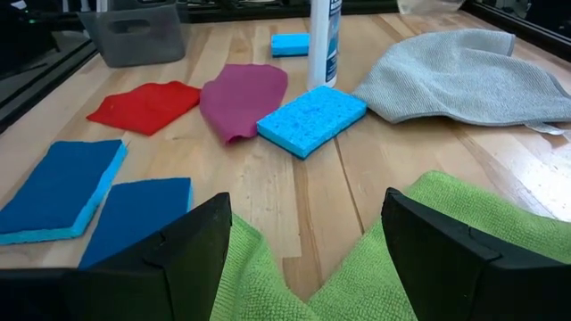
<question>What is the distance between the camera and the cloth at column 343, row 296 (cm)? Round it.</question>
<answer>Maybe 16 centimeters.</answer>
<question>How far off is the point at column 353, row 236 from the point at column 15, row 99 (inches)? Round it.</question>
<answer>That's roughly 18 inches.</answer>
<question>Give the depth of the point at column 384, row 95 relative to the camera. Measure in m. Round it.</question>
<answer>Estimated at 0.31 meters.</answer>
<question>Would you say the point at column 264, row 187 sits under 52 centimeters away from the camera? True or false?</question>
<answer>True</answer>
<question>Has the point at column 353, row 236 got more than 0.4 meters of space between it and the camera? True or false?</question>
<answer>False</answer>
